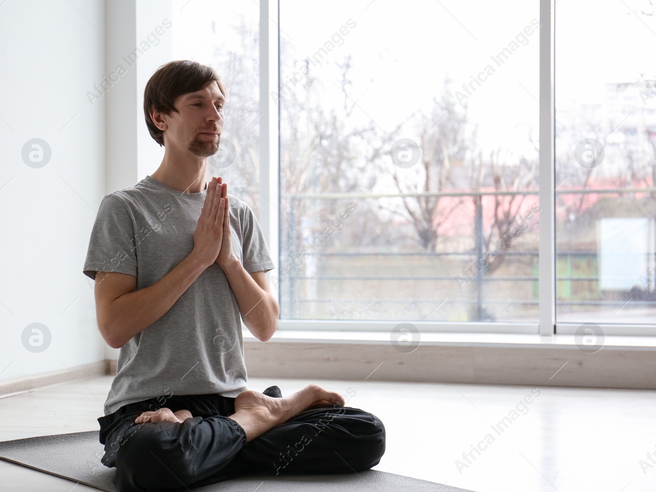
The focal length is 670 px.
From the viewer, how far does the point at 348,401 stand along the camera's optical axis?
2.72 meters

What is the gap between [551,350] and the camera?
119 inches

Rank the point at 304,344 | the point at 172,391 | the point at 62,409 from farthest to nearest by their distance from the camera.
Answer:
the point at 304,344 > the point at 62,409 > the point at 172,391

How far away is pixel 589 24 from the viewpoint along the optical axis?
11.1 ft

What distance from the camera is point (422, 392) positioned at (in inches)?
114

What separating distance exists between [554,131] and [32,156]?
248cm

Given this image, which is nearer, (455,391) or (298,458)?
(298,458)

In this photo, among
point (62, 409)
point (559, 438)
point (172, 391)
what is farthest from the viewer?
point (62, 409)

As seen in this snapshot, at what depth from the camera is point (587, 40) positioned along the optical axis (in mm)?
3380

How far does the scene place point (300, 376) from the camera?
10.7 feet

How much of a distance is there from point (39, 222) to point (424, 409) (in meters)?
1.83

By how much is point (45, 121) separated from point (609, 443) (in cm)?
258

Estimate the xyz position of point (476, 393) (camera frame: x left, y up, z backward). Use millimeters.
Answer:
(-624, -620, -2836)

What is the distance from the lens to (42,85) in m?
2.97

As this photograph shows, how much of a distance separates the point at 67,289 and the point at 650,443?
97.1 inches

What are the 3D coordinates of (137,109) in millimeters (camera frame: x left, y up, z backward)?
(965, 692, -3372)

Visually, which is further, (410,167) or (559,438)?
(410,167)

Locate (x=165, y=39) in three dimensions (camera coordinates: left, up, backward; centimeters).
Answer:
(87, 111, -360)

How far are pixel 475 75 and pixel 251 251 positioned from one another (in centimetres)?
209

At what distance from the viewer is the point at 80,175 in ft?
10.6

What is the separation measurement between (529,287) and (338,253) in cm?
101

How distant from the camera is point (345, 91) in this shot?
3.67 m

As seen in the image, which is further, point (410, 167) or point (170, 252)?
point (410, 167)
